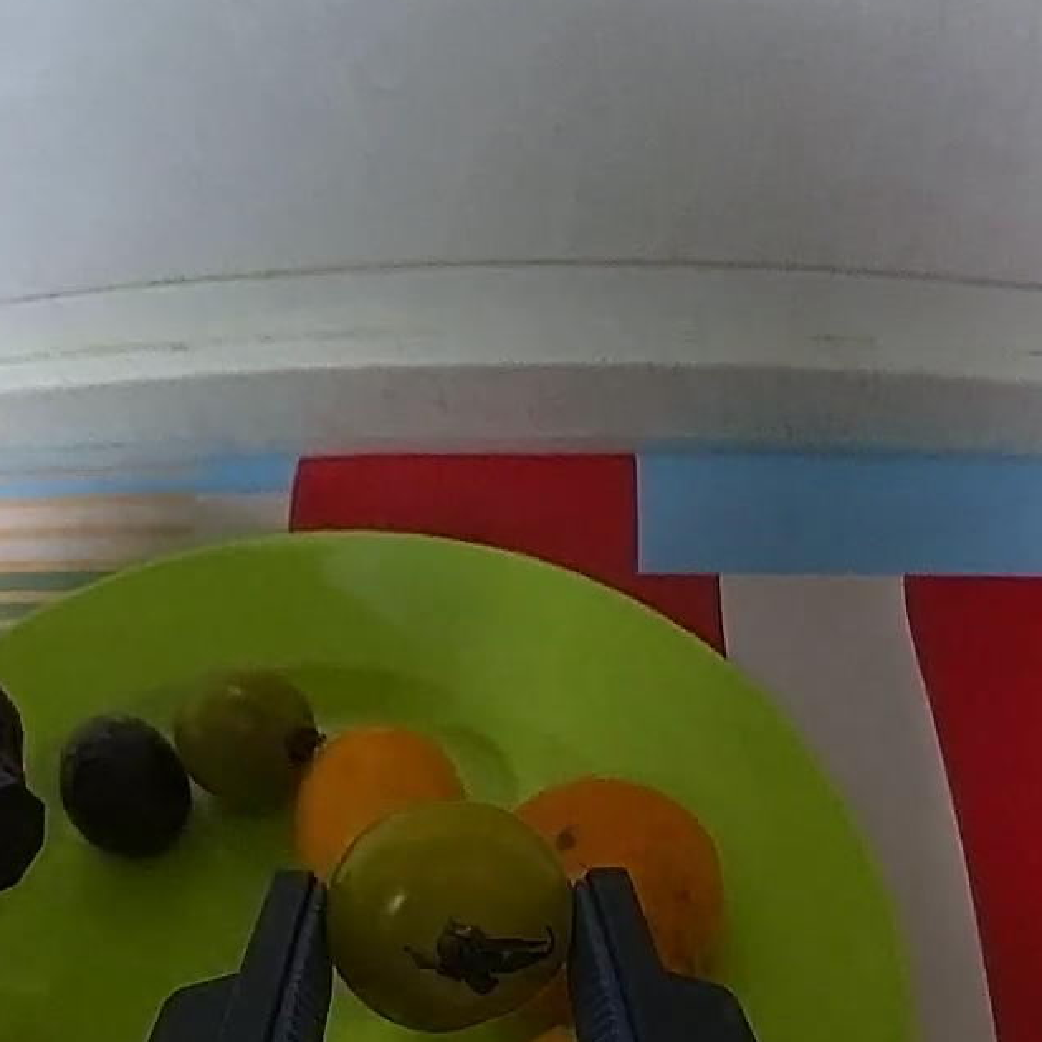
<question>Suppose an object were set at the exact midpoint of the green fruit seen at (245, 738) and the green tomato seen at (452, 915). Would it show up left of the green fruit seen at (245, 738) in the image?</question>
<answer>No</answer>
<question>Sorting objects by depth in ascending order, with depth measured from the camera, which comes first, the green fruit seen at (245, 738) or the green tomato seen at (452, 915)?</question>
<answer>The green tomato</answer>
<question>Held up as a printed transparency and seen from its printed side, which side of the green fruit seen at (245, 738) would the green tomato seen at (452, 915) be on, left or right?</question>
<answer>Right</answer>
